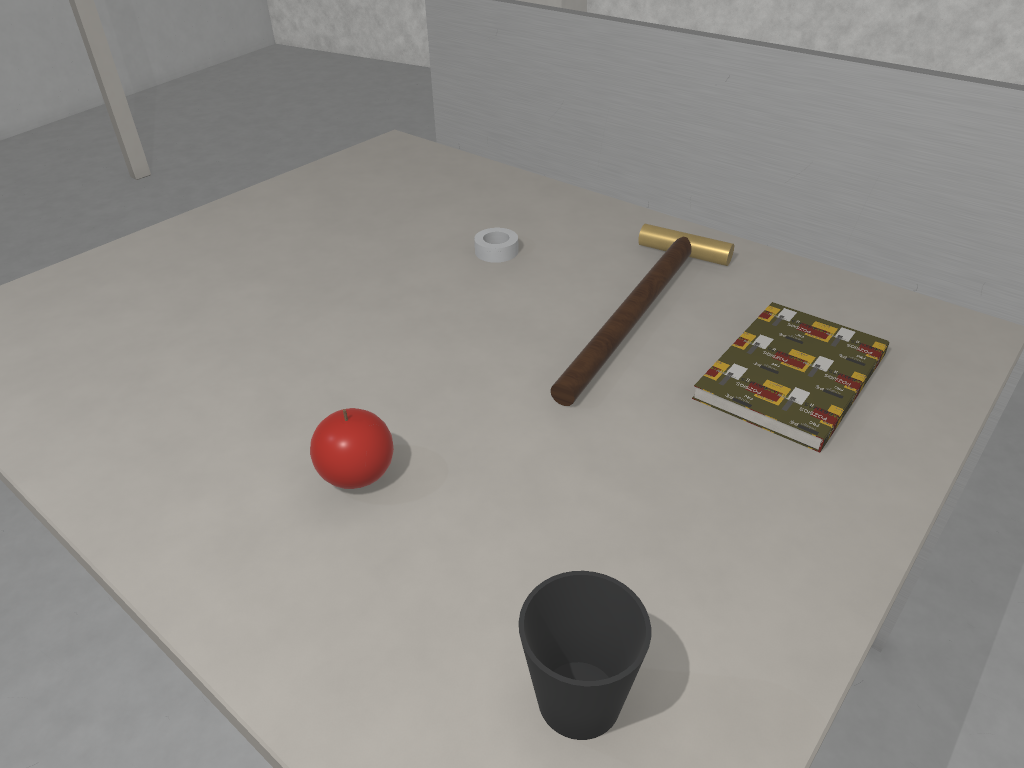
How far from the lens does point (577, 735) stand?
1.478 ft

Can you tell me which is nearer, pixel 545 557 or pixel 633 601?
pixel 633 601

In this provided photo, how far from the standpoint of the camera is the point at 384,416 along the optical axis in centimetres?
69.2

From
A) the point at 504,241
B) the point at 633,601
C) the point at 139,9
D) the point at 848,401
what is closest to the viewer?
the point at 633,601

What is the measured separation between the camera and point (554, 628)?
0.469 meters

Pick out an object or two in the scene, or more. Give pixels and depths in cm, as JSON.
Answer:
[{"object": "cup", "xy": [583, 647], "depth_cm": 48.4}, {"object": "book", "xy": [792, 374], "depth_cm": 70.4}]

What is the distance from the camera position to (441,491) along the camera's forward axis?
2.025 ft

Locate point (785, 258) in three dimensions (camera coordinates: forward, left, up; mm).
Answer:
(904, -327, 150)

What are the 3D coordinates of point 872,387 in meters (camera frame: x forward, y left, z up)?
(0.712, -0.339, -0.003)

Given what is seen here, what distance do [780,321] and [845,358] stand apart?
78mm

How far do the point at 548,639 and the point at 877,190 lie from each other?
72.8cm

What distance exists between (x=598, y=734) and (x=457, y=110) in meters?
1.093

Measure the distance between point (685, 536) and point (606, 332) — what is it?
241mm

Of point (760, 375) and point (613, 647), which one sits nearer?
point (613, 647)

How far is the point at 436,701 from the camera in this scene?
18.75 inches

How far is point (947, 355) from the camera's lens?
0.748 metres

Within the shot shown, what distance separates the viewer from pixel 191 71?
13.031ft

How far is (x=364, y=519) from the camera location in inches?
23.44
